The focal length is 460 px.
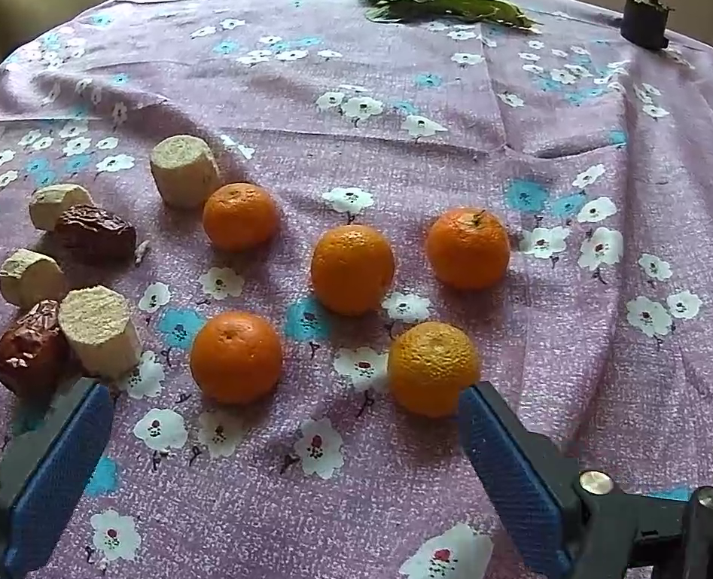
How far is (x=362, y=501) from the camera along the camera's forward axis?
0.483ft

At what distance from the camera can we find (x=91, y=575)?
4.70 inches

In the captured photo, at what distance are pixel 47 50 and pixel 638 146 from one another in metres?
0.633

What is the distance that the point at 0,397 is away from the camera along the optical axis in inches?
6.23

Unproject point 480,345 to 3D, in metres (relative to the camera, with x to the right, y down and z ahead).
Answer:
(0.051, 0.023, 0.185)

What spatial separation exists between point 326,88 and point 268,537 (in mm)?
279

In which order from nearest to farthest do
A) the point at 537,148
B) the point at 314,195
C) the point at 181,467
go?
1. the point at 181,467
2. the point at 314,195
3. the point at 537,148

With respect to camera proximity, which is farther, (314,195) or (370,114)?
(370,114)

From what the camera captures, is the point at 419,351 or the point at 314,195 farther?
the point at 314,195

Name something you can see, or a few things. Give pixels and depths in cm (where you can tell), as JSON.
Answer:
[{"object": "small dark jar", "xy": [646, 18], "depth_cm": 39.5}, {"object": "bench", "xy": [629, 157]}]

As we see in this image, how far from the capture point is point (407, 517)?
14.0 cm

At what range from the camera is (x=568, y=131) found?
26.6 centimetres

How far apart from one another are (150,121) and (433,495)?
0.285 metres

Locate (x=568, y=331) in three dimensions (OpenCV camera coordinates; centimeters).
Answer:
(8.6, 1.8, 17.4)

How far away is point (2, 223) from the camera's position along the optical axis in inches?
9.17

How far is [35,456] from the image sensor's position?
0.219 ft

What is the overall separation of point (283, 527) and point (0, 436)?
127 mm

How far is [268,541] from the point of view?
0.134 meters
